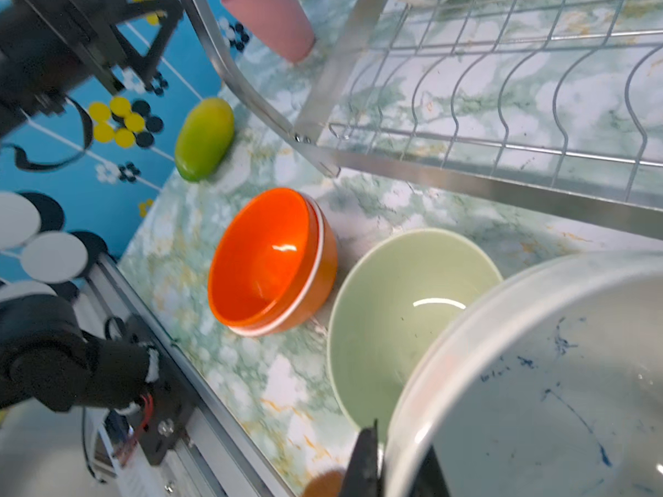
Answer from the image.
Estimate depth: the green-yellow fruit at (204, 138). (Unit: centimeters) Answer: About 52.3 cm
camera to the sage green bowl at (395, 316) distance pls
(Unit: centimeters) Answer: About 26.0 cm
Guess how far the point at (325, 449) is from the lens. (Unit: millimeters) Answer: About 277 mm
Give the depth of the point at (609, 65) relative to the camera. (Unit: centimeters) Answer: About 24.2 cm
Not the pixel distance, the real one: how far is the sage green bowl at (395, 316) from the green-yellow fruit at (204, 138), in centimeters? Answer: About 38.7 cm
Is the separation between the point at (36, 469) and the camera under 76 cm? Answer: Yes
